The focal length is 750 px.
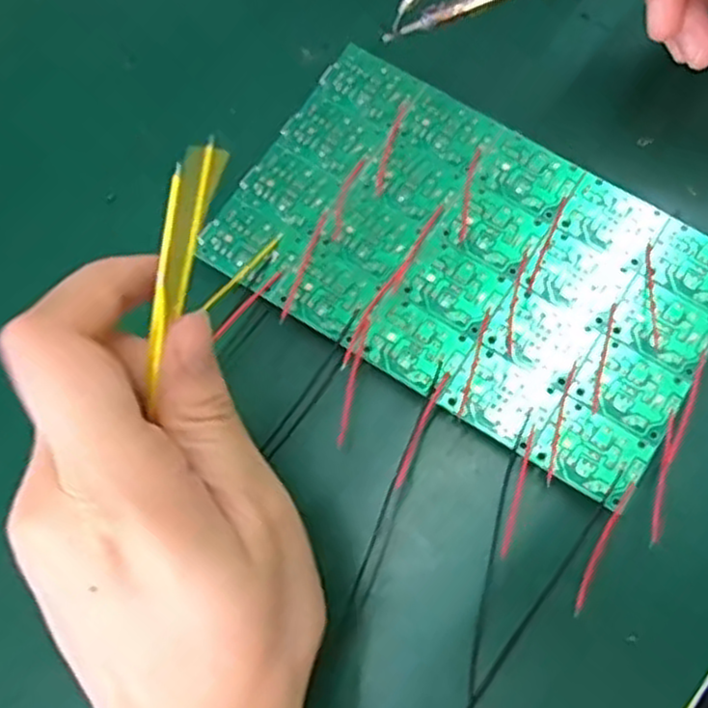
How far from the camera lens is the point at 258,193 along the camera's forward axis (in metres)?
0.285

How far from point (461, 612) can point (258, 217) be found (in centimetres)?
15.6

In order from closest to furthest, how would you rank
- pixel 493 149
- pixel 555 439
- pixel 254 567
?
pixel 254 567, pixel 555 439, pixel 493 149

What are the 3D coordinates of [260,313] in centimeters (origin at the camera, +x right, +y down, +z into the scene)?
(-3.2, -1.4, 27.4)

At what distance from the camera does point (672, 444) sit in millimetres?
239

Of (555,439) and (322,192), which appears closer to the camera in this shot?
(555,439)

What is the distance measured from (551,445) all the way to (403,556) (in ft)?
0.203

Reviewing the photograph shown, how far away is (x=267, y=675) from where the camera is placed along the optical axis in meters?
0.189

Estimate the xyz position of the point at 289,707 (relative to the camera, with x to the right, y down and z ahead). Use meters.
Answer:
(-0.016, 0.091, 0.199)

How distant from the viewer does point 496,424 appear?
24.8cm

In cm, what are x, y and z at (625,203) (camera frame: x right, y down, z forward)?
(9.8, -5.5, 26.2)

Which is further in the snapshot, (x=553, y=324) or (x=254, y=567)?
(x=553, y=324)

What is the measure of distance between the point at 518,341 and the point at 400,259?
0.168 feet

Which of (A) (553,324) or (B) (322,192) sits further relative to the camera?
(B) (322,192)

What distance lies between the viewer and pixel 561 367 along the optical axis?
0.250 meters

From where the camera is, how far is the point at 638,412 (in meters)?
0.242

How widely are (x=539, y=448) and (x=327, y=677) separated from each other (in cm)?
9.9

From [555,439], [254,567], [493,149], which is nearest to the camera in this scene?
[254,567]

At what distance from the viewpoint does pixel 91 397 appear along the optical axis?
171mm

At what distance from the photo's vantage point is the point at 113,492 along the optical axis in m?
0.168

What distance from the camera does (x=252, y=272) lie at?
275mm

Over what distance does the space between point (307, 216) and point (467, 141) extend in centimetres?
6.5

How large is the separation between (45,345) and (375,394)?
0.125 m
